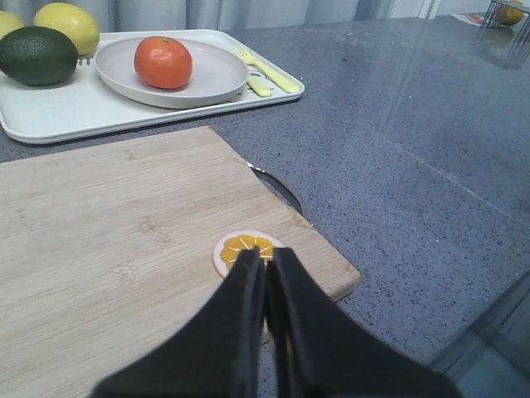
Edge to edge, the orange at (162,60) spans 7.0 cm.
